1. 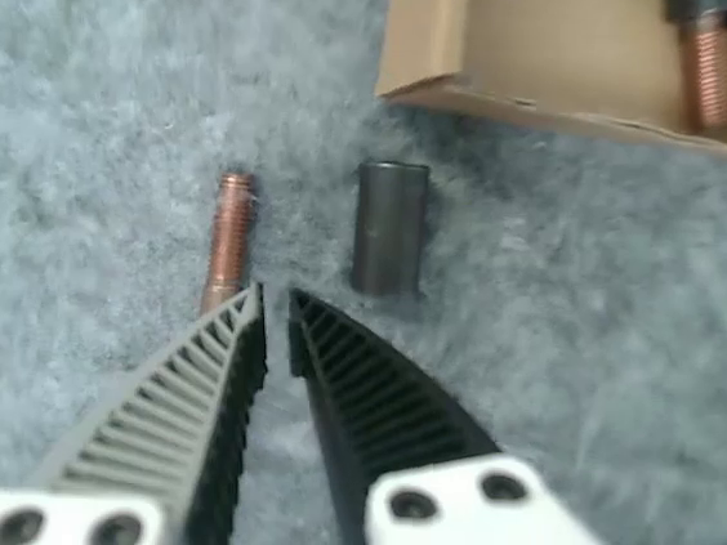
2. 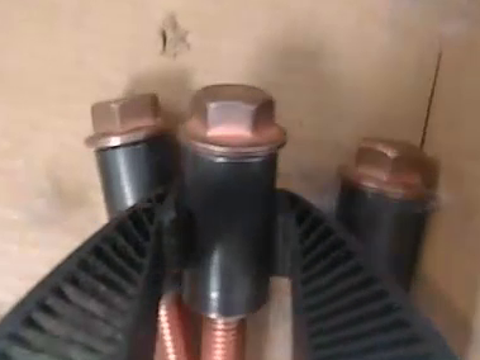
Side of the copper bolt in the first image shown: left.
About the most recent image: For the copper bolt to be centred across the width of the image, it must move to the left.
